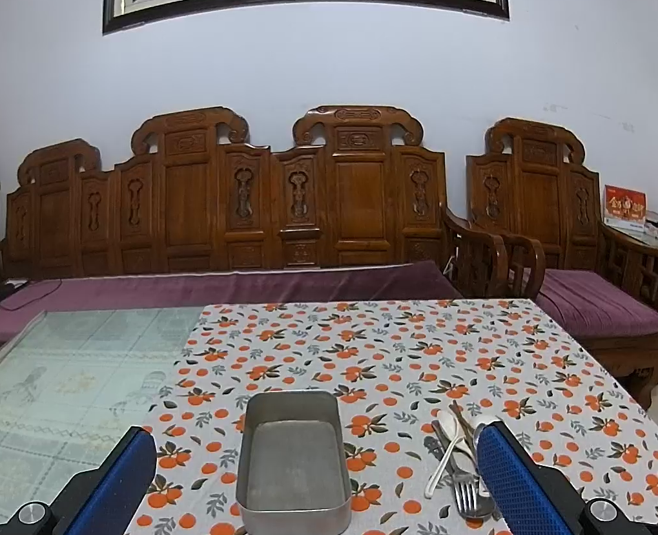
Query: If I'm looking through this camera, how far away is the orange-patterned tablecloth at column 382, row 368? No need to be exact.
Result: Around 68 cm
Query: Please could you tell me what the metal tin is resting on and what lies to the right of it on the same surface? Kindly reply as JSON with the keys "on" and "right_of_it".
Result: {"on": "patterned tablecloth", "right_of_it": "pile of cutlery"}
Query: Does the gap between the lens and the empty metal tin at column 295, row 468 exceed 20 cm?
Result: Yes
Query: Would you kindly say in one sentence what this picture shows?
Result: It shows a gripper's view of a patterned tabletop holding a metal container and some utensils, with carved wooden seats in the background.
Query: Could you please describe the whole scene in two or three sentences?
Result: A table in the foreground is covered with a white cloth patterned with orange fruit and leaves, and an empty metal tin and a small pile of cutlery rest on it. Behind it, carved wooden seating with purple cushions stands against a pale wall. The two blue-padded fingers of a gripper reach in from the bottom corners.
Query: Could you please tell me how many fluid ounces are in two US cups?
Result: 16 fluid ounces
